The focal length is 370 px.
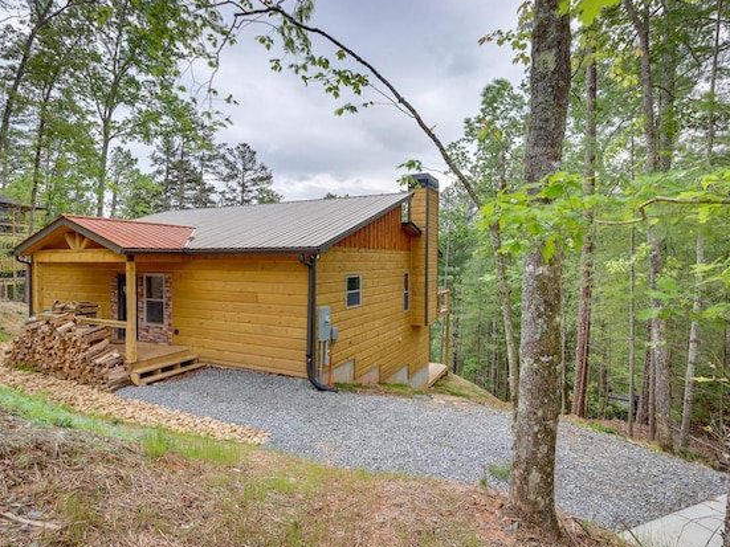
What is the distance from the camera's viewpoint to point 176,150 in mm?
26744

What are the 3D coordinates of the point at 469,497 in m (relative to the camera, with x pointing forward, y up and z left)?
(2.89, -1.75, -0.82)

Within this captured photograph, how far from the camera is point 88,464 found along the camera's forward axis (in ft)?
8.06

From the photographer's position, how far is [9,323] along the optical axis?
35.9 feet

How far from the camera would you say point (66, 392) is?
6.29 m

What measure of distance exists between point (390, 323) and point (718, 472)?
270 inches

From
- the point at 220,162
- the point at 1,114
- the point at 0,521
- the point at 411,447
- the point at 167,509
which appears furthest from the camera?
the point at 220,162

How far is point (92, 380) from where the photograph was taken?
6700mm

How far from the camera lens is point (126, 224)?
8320 mm

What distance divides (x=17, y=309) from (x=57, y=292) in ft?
8.59

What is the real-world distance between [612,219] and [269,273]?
638 centimetres

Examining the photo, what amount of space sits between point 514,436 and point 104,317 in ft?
35.9

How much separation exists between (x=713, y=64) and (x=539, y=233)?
684cm

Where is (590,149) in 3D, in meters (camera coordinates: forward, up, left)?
(7.29, 2.46, -4.46)

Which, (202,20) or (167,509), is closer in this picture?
(167,509)

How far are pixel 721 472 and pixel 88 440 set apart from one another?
7260 millimetres

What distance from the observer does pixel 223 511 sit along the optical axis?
229 centimetres

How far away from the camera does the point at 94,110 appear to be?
14.2 metres

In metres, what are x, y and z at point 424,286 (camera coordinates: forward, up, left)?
(11.24, -0.40, -1.81)

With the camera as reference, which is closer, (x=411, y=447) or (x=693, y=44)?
(x=411, y=447)

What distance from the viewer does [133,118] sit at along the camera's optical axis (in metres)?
14.9

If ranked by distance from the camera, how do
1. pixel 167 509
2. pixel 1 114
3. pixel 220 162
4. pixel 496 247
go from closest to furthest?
pixel 167 509 < pixel 496 247 < pixel 1 114 < pixel 220 162
